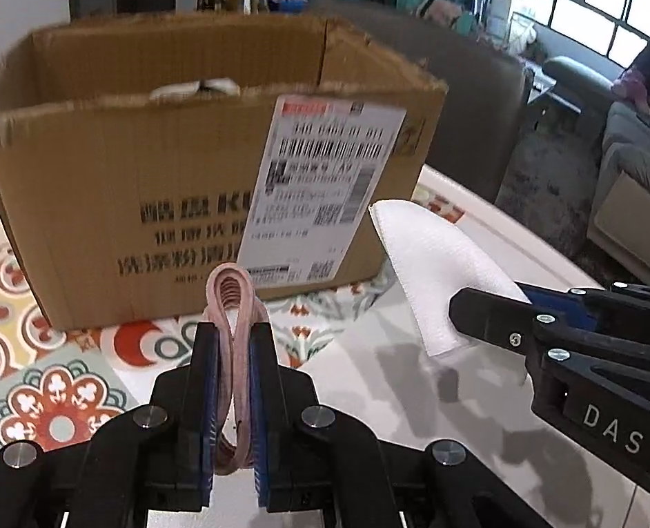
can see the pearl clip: No.
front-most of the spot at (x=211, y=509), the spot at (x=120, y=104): The spot at (x=120, y=104).
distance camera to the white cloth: 18 centimeters.
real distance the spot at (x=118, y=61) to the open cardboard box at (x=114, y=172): 14 centimeters.
